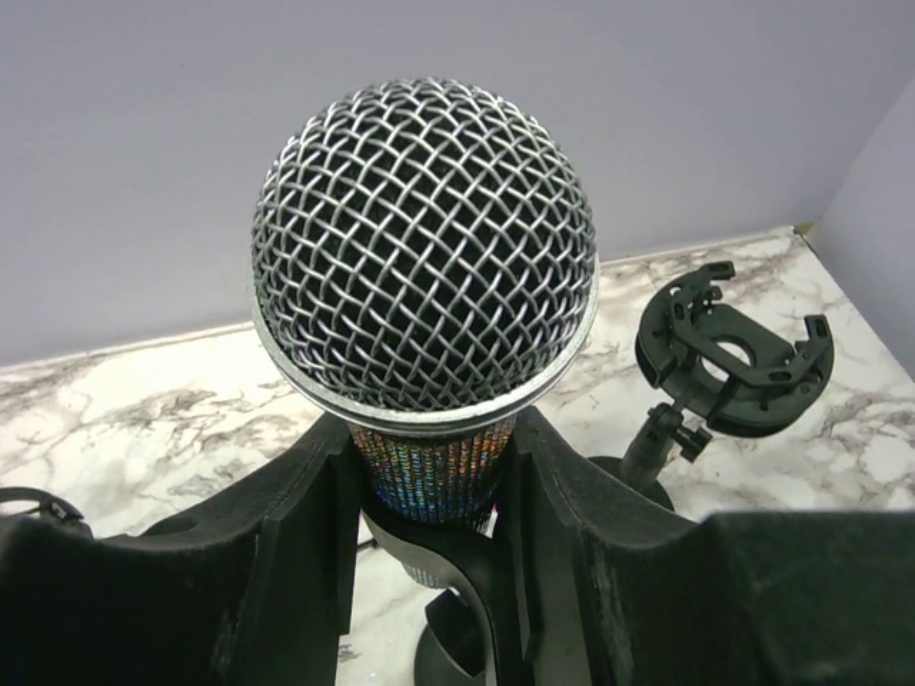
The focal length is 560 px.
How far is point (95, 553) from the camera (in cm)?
4.0
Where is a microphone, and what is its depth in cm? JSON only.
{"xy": [423, 253], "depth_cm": 6.9}
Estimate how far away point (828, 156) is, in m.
0.586
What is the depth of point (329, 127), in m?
0.074
